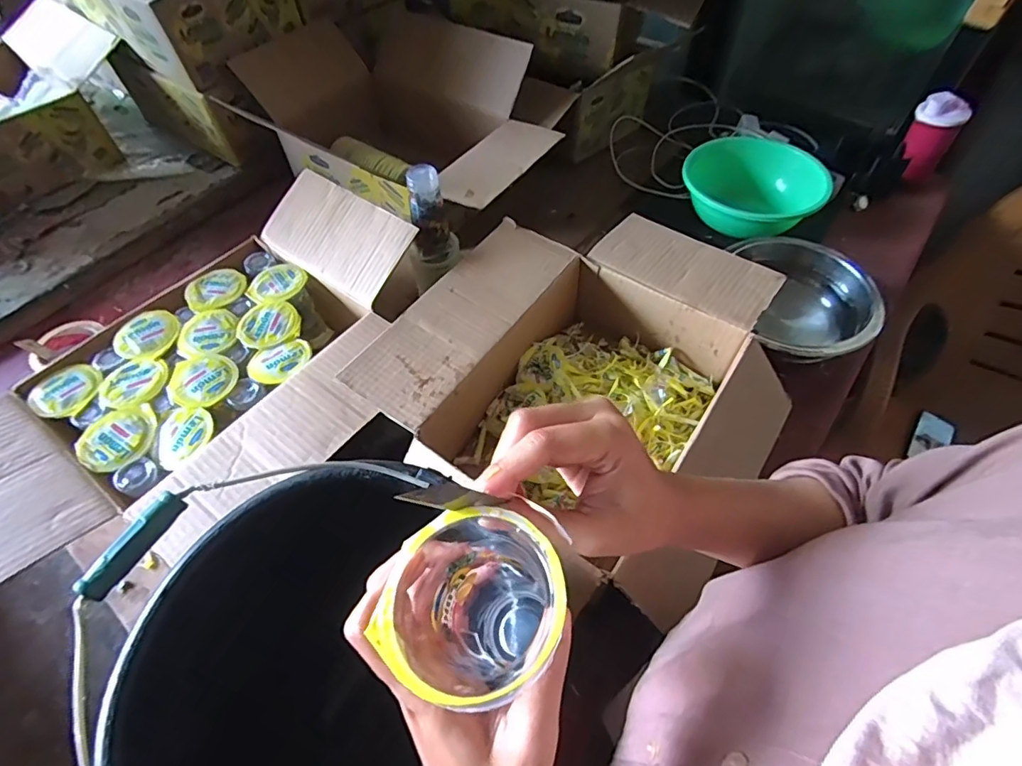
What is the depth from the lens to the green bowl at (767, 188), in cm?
88.0
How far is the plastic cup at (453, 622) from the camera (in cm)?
25.2
